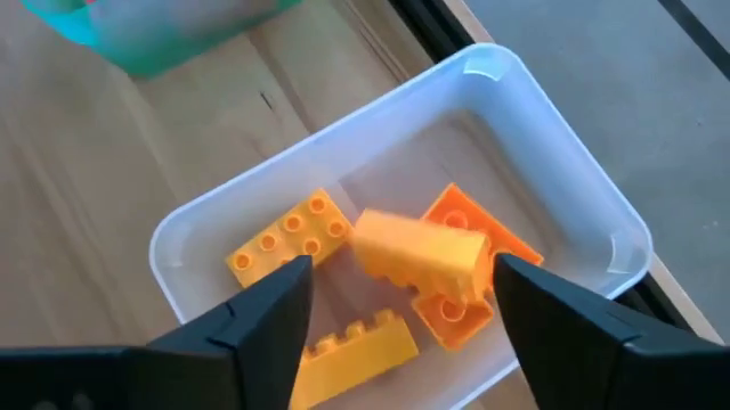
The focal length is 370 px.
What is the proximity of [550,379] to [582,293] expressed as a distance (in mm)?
20

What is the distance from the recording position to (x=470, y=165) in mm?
229

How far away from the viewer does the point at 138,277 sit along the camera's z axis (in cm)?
20.8

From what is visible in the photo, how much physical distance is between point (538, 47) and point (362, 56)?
1.015m

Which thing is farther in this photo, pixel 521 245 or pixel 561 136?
pixel 521 245

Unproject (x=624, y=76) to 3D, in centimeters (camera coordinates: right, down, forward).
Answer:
(71.6, -36.7, 104.3)

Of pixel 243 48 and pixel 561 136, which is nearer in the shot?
pixel 561 136

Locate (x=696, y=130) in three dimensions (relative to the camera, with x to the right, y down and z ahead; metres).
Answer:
(0.902, -0.210, 1.021)

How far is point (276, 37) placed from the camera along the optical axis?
0.243 meters

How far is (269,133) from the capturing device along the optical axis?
0.229 m

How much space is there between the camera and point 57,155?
0.220 metres

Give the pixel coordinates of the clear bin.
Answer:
[560,171]

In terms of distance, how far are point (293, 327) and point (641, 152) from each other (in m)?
1.207

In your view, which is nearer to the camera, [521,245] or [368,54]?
[521,245]

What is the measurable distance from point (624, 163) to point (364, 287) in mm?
1076

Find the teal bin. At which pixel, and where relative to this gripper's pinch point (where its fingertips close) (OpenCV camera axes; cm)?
[149, 27], offset (-13.2, -11.6, 9.1)

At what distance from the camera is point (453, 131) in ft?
0.764

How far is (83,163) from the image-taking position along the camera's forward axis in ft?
0.720

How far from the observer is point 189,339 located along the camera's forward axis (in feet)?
0.198
